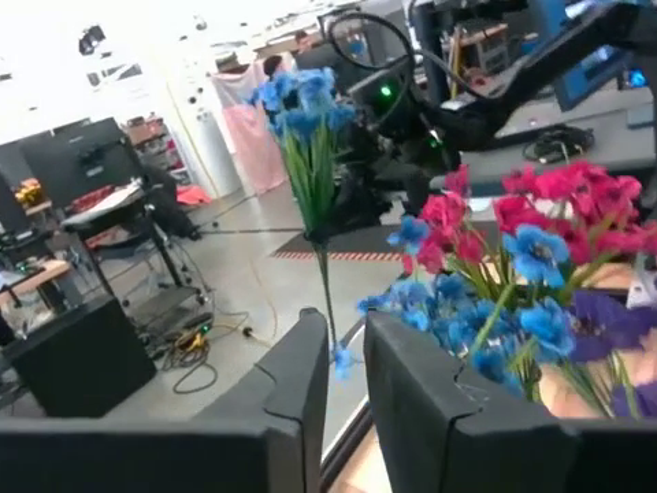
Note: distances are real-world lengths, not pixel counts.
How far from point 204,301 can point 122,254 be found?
82.2cm

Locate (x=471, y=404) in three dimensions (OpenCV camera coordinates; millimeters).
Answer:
(20, 22, 62)

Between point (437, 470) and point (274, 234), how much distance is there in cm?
424.7

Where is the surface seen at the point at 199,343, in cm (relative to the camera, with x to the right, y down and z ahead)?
(-82.7, 61.4, 277.7)

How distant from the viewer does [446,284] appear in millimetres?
343

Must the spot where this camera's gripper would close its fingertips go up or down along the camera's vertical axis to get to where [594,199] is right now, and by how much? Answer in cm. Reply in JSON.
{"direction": "up", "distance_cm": 5.9}

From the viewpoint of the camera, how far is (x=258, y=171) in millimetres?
5919

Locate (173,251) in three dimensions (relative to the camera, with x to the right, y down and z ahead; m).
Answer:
(-1.230, 0.037, 3.436)

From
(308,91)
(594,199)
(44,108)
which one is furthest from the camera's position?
(44,108)

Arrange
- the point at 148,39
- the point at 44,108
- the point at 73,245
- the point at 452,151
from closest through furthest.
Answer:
the point at 452,151 → the point at 73,245 → the point at 44,108 → the point at 148,39

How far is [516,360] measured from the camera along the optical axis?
0.919ft

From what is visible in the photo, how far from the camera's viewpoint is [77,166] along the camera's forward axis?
9.195 ft

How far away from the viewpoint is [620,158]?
0.863 meters

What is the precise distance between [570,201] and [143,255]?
3637 millimetres

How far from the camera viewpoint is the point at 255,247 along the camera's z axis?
4161mm

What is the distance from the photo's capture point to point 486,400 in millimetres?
64

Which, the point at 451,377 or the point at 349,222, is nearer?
the point at 451,377

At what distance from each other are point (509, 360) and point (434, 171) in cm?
30.9

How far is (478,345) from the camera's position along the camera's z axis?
28.8cm

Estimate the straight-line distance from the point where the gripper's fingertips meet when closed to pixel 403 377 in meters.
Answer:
0.035

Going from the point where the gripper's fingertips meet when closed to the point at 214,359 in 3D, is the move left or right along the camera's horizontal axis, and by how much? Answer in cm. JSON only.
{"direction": "left", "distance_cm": 69.4}

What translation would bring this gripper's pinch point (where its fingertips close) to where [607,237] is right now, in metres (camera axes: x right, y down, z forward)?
(0.216, -0.027, 0.250)

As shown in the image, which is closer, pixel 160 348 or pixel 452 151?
pixel 452 151

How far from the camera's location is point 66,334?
7.431 feet

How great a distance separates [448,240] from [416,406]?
1.015ft

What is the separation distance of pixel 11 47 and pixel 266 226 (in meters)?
3.036

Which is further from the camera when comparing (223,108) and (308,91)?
(223,108)
